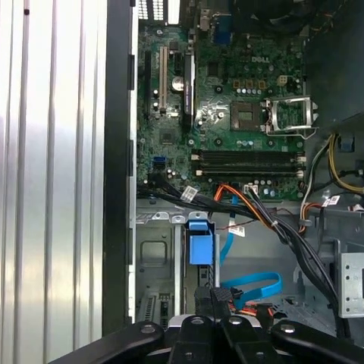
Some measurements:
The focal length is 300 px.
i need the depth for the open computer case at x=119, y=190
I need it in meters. 0.256 meters
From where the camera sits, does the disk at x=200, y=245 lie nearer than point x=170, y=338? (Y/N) N
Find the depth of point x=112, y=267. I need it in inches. 10.0 inches
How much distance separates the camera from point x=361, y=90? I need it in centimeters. 31.0 centimeters
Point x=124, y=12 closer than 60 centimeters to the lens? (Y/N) Y
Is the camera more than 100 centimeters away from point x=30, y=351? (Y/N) N
